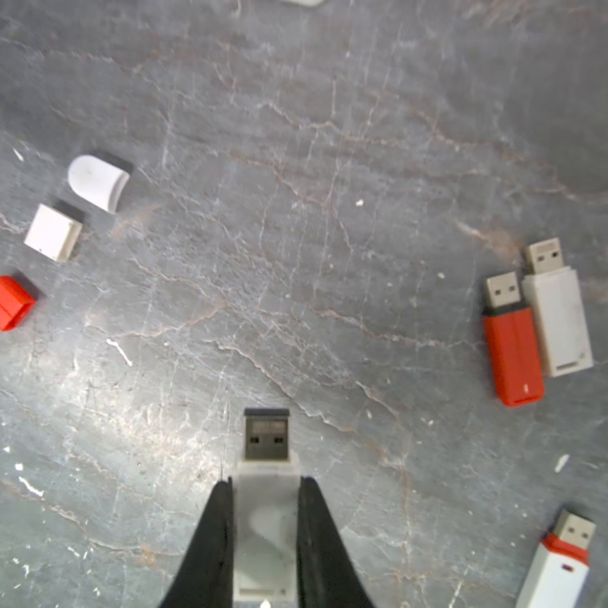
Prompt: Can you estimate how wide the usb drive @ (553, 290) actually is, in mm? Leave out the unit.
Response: 20

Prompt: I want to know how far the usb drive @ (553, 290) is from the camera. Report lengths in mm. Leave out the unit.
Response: 142

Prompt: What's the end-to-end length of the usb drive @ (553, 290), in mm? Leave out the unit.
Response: 54

